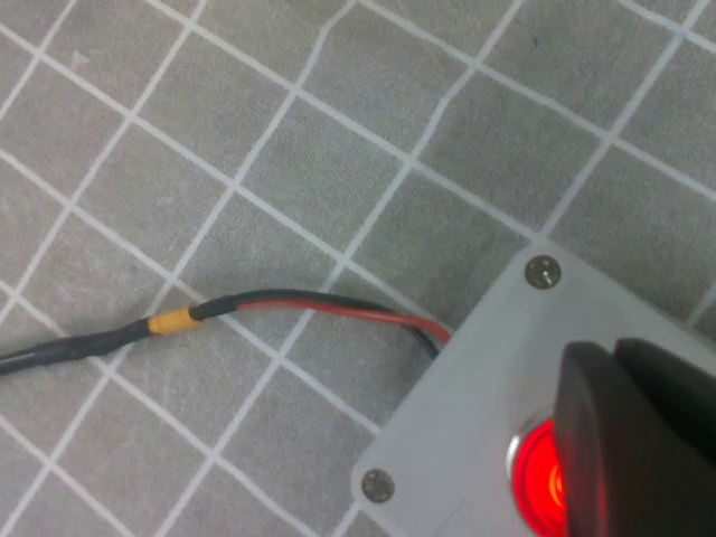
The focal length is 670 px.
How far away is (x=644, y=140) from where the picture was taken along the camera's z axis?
0.199 metres

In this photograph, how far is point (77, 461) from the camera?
0.234m

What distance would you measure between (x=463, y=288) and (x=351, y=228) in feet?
0.133

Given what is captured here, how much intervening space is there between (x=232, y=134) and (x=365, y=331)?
0.082 m

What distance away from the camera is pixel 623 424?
0.241 feet

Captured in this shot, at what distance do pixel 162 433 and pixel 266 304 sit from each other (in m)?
0.058

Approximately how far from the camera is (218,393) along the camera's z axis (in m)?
0.224

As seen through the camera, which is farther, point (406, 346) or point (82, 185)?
point (82, 185)

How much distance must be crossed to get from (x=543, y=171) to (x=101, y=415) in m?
0.166

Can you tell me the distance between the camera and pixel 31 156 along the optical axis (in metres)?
0.249

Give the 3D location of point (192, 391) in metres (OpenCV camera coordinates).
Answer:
(-0.052, 0.038, 0.226)

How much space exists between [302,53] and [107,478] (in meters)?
0.158

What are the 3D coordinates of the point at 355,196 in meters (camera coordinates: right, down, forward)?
(0.002, -0.026, 0.219)

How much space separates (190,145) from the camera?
234 millimetres

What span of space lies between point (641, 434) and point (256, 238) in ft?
0.558

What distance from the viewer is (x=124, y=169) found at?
0.239 m

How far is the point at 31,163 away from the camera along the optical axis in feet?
0.815

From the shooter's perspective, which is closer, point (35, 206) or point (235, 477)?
point (235, 477)

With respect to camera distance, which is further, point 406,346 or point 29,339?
point 29,339

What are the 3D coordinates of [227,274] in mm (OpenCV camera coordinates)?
(-41, -1, 227)

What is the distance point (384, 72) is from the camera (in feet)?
0.722
